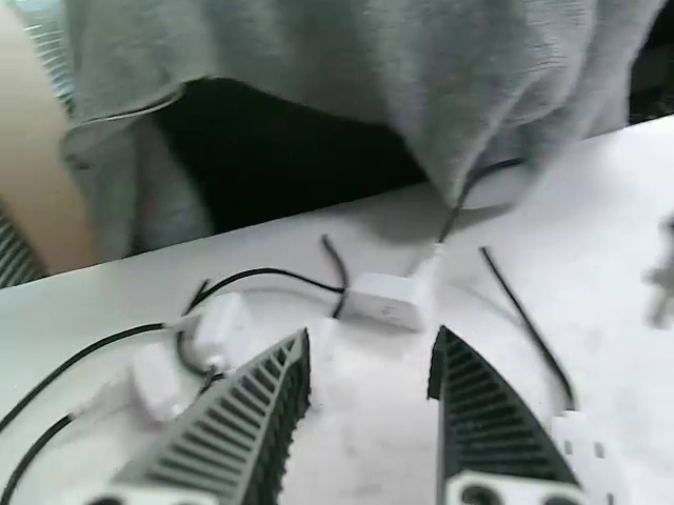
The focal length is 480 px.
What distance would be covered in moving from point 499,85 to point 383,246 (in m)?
0.118

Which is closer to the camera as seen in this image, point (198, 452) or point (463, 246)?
point (198, 452)

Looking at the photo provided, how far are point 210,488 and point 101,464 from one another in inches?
7.05

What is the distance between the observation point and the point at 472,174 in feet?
1.061

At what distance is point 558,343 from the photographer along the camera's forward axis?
0.784ft

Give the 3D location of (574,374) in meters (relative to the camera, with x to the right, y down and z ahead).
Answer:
(0.115, 0.059, 0.225)

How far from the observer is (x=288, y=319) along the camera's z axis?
0.283 meters

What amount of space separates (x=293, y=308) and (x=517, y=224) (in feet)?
0.507

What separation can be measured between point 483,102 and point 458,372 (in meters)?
0.216

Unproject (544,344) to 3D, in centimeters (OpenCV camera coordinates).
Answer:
(10.7, 4.8, 23.7)

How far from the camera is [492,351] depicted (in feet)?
0.790

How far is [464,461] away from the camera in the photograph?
0.266 ft

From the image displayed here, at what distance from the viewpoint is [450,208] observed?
1.104 feet

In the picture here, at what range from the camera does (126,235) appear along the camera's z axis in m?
0.398

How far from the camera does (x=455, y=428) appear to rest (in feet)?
0.295

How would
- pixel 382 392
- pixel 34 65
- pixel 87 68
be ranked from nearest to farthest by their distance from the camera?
pixel 382 392 < pixel 87 68 < pixel 34 65

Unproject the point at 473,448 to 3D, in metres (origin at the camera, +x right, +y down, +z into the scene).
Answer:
(0.025, 0.035, 0.084)

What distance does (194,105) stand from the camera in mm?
383

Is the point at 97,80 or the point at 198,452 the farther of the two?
the point at 97,80

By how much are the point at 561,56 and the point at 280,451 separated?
0.251 metres

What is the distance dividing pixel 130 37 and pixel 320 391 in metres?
0.253

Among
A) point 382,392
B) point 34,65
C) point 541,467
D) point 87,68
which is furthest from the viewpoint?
point 34,65

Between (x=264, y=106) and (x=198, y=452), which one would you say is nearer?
(x=198, y=452)
